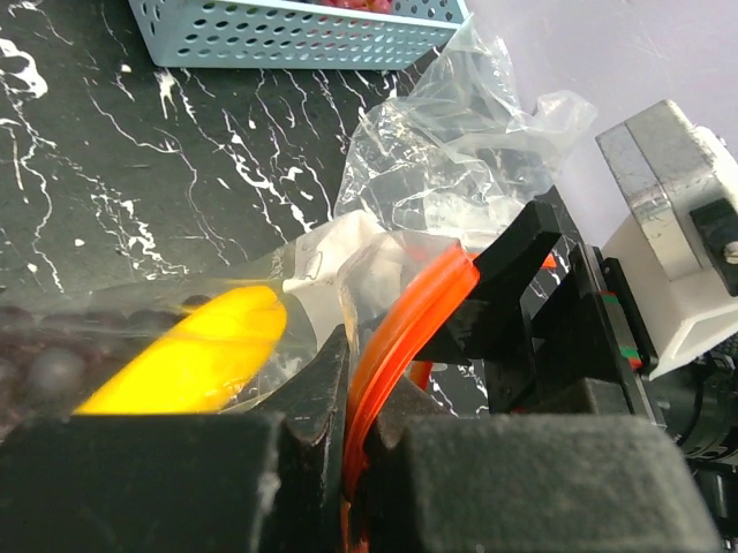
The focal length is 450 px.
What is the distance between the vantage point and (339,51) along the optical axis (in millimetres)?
377

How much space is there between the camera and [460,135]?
0.375 metres

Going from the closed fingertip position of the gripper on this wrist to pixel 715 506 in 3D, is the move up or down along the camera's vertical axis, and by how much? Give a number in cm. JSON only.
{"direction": "down", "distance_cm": 18.8}

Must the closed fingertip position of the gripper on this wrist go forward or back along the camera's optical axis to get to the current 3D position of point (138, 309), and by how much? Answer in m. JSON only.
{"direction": "forward", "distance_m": 0.114}

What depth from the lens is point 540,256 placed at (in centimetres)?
19.0

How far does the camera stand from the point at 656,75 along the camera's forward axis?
549 mm

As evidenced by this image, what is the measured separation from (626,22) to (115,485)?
70.1 cm

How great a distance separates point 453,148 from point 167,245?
0.242m

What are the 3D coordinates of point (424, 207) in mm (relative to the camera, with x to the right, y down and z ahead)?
(57, -64, 403)

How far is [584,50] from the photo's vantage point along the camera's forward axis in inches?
23.03

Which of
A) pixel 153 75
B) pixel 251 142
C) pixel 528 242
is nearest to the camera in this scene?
pixel 528 242

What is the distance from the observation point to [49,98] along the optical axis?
0.864 ft

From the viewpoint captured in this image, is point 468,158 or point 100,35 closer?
point 100,35

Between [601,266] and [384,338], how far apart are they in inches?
4.88

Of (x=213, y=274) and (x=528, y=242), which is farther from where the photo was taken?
(x=213, y=274)

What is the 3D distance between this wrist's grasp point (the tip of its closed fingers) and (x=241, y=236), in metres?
0.195

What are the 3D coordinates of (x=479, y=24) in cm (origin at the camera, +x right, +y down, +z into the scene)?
(9.5, -20.5, 35.9)

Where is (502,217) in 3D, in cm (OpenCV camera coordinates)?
(13.8, -6.1, 44.0)

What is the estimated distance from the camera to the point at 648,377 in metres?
0.146

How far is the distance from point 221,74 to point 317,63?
8.7cm

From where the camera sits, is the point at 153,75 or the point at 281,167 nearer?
the point at 153,75

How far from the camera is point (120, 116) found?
11.28 inches

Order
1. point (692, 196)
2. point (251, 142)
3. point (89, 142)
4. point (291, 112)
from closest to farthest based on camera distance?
1. point (692, 196)
2. point (89, 142)
3. point (251, 142)
4. point (291, 112)

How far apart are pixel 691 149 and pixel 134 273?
272mm

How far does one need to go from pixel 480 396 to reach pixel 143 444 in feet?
1.419

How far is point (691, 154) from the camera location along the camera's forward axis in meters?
0.121

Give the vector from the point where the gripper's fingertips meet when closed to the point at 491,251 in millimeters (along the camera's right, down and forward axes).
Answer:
(61, -32, 55)
